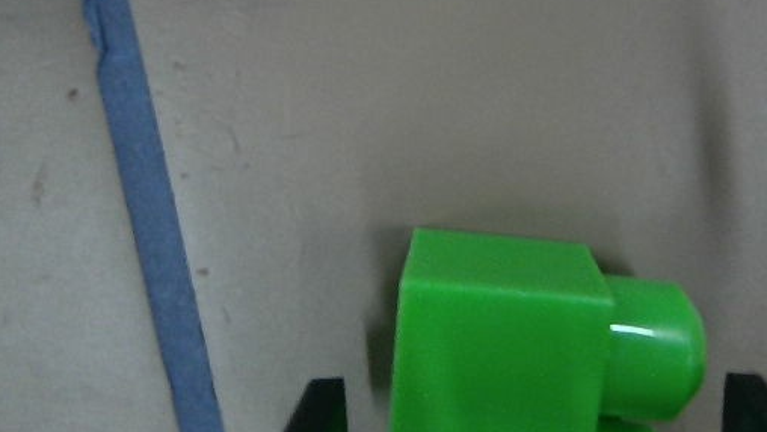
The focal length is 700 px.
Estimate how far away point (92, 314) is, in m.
0.156
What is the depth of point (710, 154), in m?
0.151
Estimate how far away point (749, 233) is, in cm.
15.4
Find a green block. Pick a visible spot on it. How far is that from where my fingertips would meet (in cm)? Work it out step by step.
Where the fingertips would meet: at (531, 399), depth ≈ 16.0 cm
Green block: at (523, 346), depth ≈ 12.3 cm
Forward = object depth - fingertip depth = 12.3 - 16.0 = -3.7 cm
Right of the fingertips ≈ -0.4 cm
Down from the fingertips ≈ -2.2 cm
Total distance = sqrt(forward^2 + right^2 + down^2) = sqrt((-3.7)^2 + (-0.4)^2 + (-2.2)^2) = 4.3 cm
